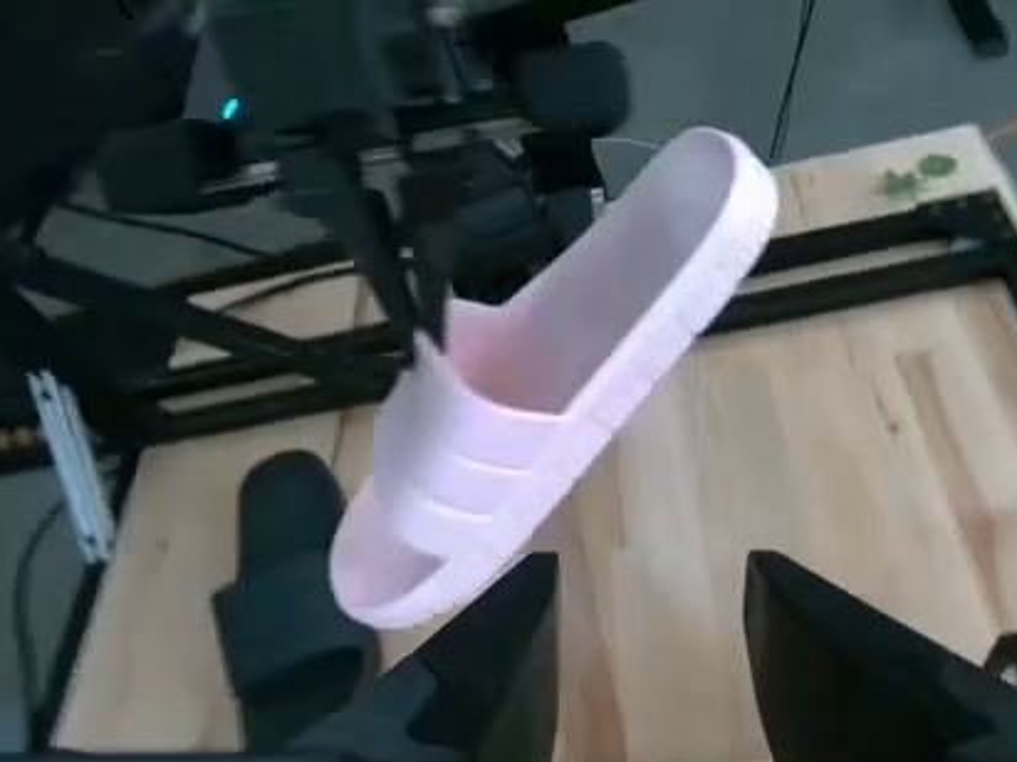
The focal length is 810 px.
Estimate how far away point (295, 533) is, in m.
0.56
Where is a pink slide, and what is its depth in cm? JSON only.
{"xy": [468, 431], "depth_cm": 29.2}
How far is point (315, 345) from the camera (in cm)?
64.6
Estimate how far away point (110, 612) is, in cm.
61.5
